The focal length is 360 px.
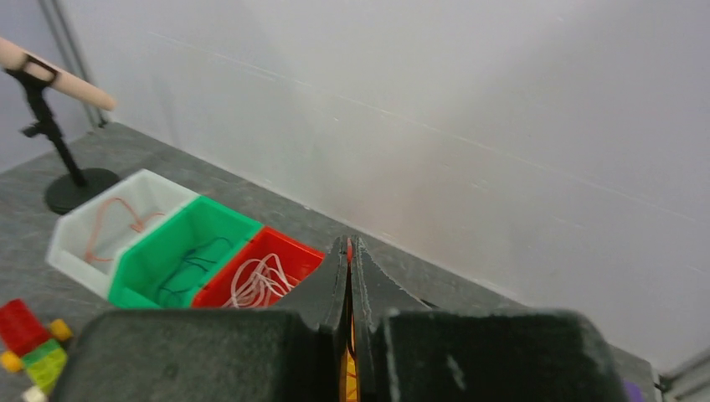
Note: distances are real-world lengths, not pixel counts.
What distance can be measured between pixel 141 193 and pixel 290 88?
30.1 centimetres

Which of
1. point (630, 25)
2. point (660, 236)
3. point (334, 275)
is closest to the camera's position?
point (334, 275)

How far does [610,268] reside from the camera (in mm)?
475

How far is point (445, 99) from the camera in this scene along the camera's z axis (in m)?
0.453

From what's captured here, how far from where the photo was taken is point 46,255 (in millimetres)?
542

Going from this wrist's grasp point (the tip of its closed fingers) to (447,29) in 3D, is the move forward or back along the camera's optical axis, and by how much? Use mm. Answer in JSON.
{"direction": "forward", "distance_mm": 258}

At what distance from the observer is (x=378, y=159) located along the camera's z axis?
0.554m

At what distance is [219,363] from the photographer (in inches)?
1.21

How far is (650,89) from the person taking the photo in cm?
35.2

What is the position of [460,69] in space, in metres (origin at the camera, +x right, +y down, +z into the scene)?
(0.126, -0.155, 0.425)

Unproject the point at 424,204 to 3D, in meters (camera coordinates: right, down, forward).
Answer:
(0.111, 0.005, 0.560)

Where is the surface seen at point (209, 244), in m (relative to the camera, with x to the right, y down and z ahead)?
(-0.233, 0.071, 0.586)

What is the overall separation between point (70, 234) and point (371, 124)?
0.455 meters

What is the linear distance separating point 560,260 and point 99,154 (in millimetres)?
856

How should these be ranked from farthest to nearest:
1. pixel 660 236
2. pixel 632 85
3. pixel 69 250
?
pixel 69 250 > pixel 660 236 > pixel 632 85

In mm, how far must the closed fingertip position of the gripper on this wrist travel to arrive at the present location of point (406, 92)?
367

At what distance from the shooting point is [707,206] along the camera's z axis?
38.4 cm

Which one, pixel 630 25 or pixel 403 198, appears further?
pixel 403 198

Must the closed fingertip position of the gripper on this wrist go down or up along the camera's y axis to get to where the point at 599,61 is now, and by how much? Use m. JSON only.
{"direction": "up", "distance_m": 0.157}

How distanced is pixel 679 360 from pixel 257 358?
0.697 m

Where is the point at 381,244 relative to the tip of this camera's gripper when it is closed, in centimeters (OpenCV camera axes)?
(5.1, 5.9, 48.5)

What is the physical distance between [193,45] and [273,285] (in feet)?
1.363

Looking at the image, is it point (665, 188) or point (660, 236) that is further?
point (660, 236)

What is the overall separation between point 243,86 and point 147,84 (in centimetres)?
25.0

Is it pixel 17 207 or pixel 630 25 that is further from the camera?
pixel 17 207

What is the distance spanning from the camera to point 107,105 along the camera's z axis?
607 millimetres

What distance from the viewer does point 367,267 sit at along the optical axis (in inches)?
4.17
